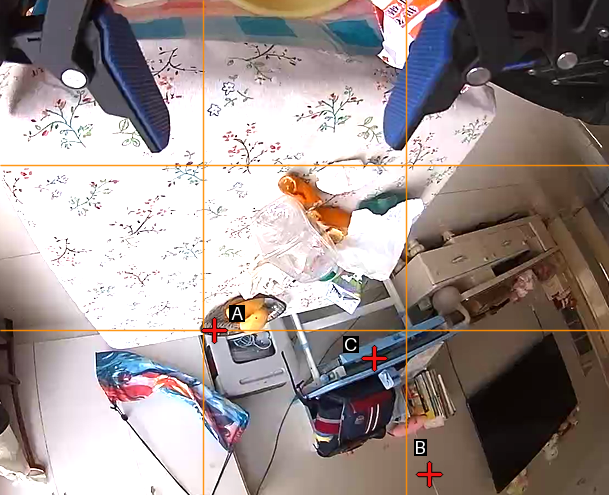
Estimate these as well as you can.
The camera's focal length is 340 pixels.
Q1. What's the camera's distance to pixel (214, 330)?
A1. As far as I can tell, pixel (214, 330) is 22.9 inches from the camera.

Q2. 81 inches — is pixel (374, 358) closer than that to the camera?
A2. yes

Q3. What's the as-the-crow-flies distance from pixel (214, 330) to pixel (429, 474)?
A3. A straight line from pixel (214, 330) to pixel (429, 474) would be 65.3 inches long.

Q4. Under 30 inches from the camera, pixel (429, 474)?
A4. no

